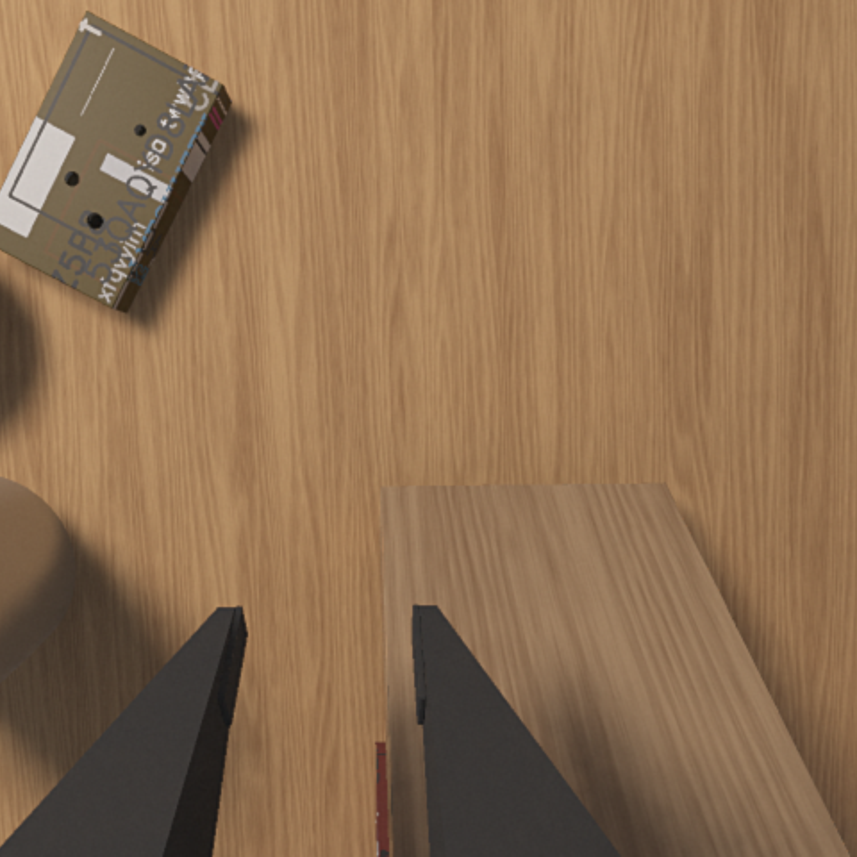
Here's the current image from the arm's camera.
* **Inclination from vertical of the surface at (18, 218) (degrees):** 90
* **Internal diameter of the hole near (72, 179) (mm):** 6
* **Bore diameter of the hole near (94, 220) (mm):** 6
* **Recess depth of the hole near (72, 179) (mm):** 4
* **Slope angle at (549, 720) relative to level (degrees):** 52
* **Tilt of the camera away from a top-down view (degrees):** 7
